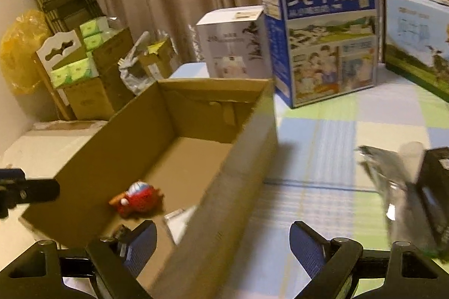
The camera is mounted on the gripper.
Seen through the back of a slide of this image, which side holds the toy, right or left?
(1) right
(2) left
=> (1)
In photo terms, if a rope tied to the toy is pulled rightwards, does the toy move toward the centre or away from the centre?
(1) away from the centre
(2) toward the centre
=> (2)
